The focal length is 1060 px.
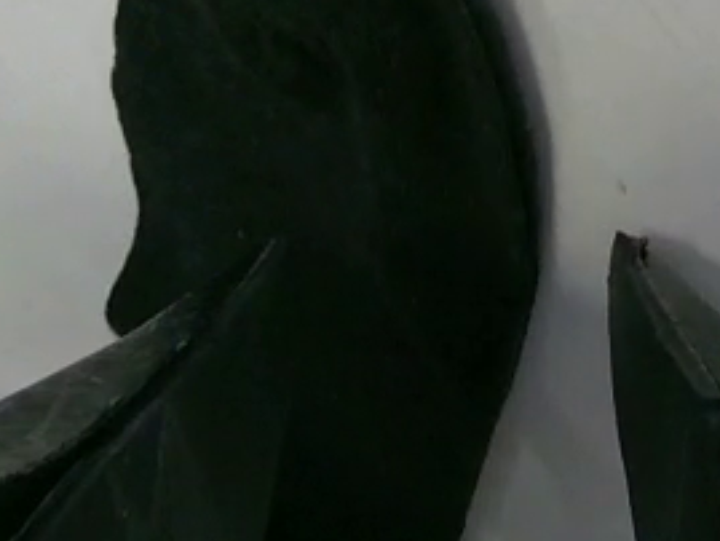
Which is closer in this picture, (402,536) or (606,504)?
(606,504)

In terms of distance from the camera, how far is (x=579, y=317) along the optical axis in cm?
15.6

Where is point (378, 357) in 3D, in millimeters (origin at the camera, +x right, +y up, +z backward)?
(3, -14, -179)

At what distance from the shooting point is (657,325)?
10.8cm

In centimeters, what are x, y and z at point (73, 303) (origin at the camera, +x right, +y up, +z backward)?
(-6.7, -0.7, -26.0)

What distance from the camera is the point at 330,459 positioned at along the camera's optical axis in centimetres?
19.8

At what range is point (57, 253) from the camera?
25.6 centimetres

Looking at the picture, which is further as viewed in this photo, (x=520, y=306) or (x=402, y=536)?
(x=402, y=536)

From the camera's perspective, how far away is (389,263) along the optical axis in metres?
0.166

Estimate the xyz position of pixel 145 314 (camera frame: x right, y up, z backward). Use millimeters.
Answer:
(-43, -8, -224)

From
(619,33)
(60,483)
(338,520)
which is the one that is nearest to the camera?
(60,483)

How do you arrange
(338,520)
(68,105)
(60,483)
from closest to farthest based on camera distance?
(60,483)
(338,520)
(68,105)

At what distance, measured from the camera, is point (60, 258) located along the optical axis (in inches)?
10.08

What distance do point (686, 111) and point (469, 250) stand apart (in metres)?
0.040

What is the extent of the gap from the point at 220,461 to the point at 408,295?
0.060 m

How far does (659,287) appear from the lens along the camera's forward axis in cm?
12.2

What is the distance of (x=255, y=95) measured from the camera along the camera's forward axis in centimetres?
17.2

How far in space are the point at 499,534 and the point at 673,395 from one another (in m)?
0.098

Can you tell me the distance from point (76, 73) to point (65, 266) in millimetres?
52

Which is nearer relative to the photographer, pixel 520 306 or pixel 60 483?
pixel 60 483

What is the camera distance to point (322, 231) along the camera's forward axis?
0.572 feet

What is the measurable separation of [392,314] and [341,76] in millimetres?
40

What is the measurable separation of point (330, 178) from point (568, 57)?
0.046 m
